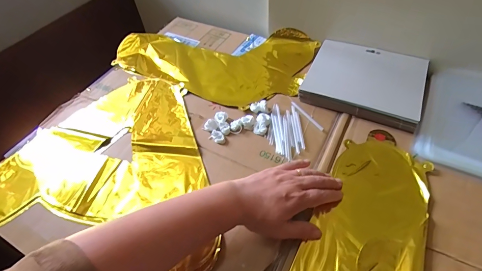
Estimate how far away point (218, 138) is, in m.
0.47
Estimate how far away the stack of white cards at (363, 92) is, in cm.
51.5
